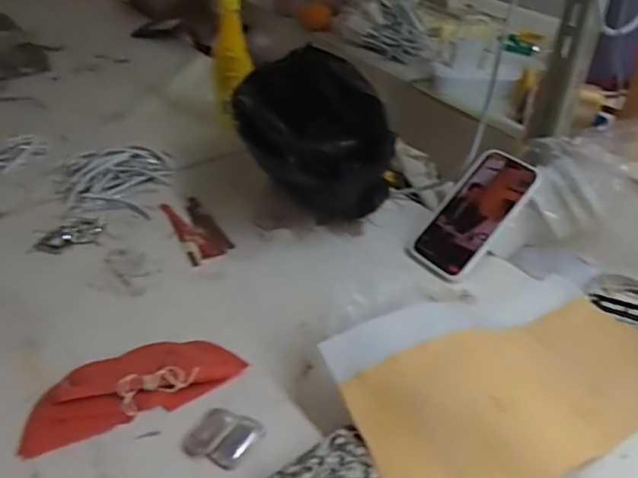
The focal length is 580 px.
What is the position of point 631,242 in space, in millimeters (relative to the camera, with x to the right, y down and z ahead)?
(368, 4, 682)

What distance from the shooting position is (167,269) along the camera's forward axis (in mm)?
694

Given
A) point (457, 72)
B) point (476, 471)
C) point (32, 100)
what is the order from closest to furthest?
point (476, 471) < point (457, 72) < point (32, 100)

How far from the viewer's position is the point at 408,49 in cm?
104.6

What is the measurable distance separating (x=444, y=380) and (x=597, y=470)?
14.8 centimetres

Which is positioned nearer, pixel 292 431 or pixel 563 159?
pixel 292 431

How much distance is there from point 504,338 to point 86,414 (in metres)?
0.39

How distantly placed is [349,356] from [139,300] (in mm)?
251

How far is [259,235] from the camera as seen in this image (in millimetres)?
756

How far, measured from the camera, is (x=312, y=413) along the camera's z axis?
54.1 centimetres

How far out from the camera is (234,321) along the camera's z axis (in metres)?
0.62

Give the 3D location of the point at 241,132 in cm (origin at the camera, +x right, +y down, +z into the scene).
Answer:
(-10.4, -14.4, 77.9)

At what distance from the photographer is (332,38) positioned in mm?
1158

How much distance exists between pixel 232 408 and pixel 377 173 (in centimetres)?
33.0

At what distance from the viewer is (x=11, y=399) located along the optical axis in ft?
1.77

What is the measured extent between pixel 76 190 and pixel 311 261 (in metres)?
0.35

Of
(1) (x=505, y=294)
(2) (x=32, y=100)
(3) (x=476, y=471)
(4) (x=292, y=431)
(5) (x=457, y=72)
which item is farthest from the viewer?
(2) (x=32, y=100)

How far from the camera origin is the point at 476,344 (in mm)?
542

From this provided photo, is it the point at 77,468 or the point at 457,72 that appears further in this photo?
the point at 457,72

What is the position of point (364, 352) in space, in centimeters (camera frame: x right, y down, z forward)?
(4.3, 10.7, 55.1)

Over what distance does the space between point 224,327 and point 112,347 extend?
115mm

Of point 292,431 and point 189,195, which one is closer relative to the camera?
point 292,431

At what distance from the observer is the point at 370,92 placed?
74.5cm
